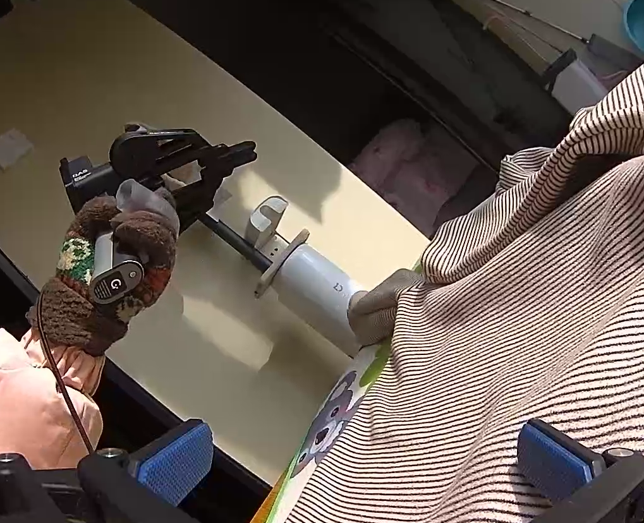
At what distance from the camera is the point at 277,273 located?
2.772ft

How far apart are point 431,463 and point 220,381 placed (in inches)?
28.37

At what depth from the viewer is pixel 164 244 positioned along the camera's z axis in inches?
14.25

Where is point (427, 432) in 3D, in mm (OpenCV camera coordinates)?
(56, 92, 236)

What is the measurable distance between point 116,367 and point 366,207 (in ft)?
2.331

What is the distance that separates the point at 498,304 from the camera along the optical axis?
286mm

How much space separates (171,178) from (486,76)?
228.5 centimetres

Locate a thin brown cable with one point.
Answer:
(66, 395)

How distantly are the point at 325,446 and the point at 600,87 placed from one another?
80.73 inches

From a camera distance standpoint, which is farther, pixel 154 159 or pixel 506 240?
pixel 154 159

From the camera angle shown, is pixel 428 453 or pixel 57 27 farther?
pixel 57 27

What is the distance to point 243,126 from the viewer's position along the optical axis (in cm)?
115.6

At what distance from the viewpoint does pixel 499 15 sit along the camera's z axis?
2109 mm

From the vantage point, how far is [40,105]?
3.114 feet

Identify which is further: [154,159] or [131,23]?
[131,23]

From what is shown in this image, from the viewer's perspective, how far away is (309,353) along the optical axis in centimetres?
96.2

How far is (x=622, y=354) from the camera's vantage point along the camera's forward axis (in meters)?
0.133

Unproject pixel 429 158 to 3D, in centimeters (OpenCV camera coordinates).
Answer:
(53.8, -53.2, 232.7)
